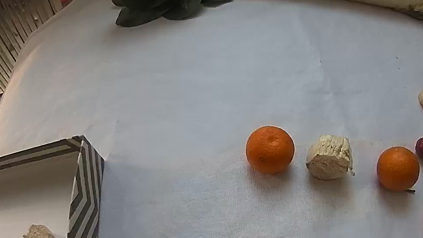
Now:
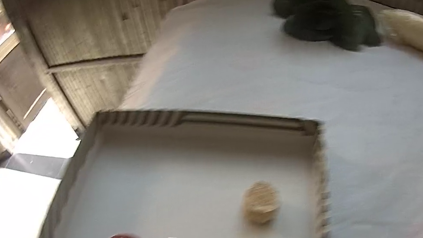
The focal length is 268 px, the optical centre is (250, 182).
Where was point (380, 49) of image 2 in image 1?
[230, 6]
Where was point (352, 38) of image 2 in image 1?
[189, 4]
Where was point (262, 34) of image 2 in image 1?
[95, 35]
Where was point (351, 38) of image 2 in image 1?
[189, 5]
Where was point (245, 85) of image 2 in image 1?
[58, 105]
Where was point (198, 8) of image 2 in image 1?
[51, 26]
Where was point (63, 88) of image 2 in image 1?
out of view
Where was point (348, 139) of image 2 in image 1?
[147, 139]
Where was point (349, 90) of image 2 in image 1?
[165, 71]
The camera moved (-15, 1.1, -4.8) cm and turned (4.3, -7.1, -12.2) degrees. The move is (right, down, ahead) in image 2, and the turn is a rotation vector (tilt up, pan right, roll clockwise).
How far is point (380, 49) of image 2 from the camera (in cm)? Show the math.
Match in image 1: (230, 6)
Lens distortion: too large to triangulate
Estimated depth ~ 35.2 cm
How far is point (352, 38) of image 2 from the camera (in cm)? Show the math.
Match in image 1: (189, 4)
Lens distortion: too large to triangulate
Estimated depth ~ 34.3 cm
